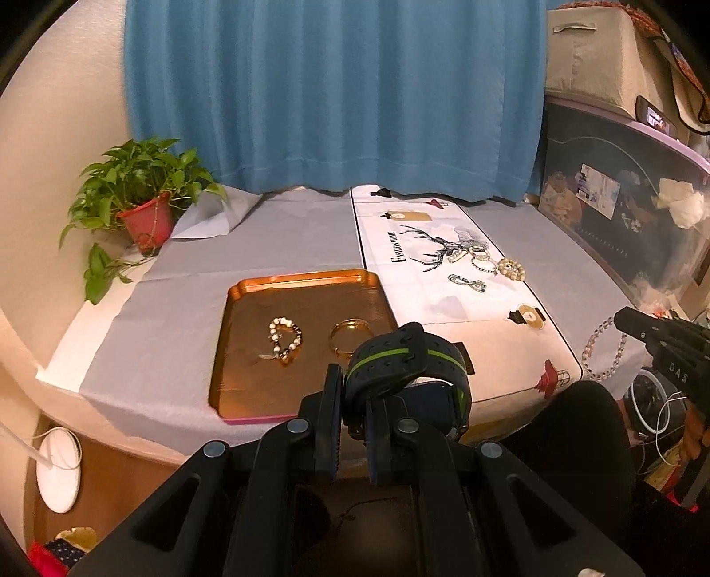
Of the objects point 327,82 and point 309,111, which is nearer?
point 327,82

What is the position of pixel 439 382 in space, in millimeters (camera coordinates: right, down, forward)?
(31, 29, 91)

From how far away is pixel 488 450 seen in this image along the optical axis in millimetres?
61

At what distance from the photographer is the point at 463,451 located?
66 millimetres

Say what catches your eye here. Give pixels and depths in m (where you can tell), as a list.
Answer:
- grey cloth (275, 249): 0.556 m
- green link chain (467, 283)
- chunky amber bead bracelet (511, 269)
- gold bangle (352, 334)
- black watch (406, 360): 0.091 m
- white runner (448, 306): 0.422 m

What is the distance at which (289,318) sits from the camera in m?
0.404

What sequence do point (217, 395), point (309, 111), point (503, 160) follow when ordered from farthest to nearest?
point (503, 160) → point (309, 111) → point (217, 395)

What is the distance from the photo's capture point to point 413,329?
0.334ft

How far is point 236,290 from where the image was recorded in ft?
1.444

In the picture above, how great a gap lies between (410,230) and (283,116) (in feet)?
1.564

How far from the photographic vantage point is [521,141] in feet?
2.051

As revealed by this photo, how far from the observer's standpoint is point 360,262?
0.513 metres

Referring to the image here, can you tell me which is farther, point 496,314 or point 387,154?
point 387,154

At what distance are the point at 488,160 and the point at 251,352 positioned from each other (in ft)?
2.527

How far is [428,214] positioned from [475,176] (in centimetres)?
19.6

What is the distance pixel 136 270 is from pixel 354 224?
0.563 meters

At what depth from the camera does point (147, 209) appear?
474mm

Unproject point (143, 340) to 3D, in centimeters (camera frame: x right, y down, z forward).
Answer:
(-35.5, 6.6, 35.9)
